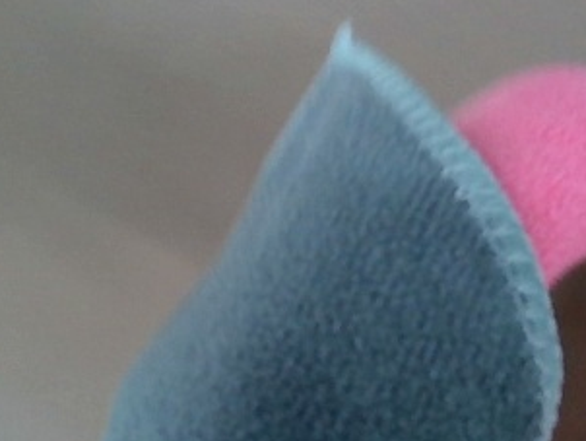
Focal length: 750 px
Comparing pixel (10, 84) and pixel (348, 280), the smaller distance from the camera belongs to pixel (348, 280).
The actual distance between pixel (392, 107) and pixel (4, 276) is close to 15.1 inches.
A straight line from pixel (524, 105) to pixel (154, 375) would be 3.9 inches long.
Between pixel (4, 276) and pixel (524, 105), the one more in the foreground is pixel (524, 105).
The actual distance between pixel (348, 280) and pixel (187, 319) is close to 1.2 inches.
